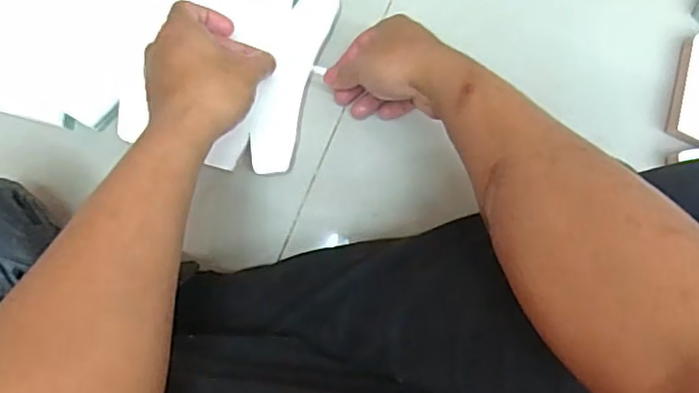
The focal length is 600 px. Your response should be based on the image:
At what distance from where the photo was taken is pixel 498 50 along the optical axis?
0.536 meters

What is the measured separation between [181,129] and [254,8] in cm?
18.4

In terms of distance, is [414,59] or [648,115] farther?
[648,115]

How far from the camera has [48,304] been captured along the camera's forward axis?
287 mm

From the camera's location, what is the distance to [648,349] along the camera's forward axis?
237 millimetres

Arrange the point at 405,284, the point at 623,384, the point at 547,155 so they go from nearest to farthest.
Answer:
the point at 623,384 < the point at 547,155 < the point at 405,284

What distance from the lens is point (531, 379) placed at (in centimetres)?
35.5

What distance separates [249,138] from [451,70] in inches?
7.86

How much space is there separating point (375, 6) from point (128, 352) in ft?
1.207

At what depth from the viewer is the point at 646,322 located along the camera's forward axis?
0.781 ft

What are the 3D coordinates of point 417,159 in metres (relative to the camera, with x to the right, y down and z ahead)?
(0.059, -0.032, 0.514)

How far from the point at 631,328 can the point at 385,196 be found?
0.295 meters

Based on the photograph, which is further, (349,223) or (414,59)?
(349,223)

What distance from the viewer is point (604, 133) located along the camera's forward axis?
0.521 metres

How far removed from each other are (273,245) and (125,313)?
0.719 ft

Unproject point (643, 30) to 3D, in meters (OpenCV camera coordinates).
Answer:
(0.268, -0.151, 0.520)

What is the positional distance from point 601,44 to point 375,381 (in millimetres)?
362

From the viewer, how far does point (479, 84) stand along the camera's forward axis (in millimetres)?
358

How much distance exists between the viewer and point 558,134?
319 mm

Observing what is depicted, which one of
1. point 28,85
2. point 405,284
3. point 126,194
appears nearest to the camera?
point 126,194

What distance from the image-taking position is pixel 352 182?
0.523 meters

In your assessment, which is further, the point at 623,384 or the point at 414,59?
the point at 414,59

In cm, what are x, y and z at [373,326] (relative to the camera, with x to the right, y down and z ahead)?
(1.6, 8.3, 39.2)
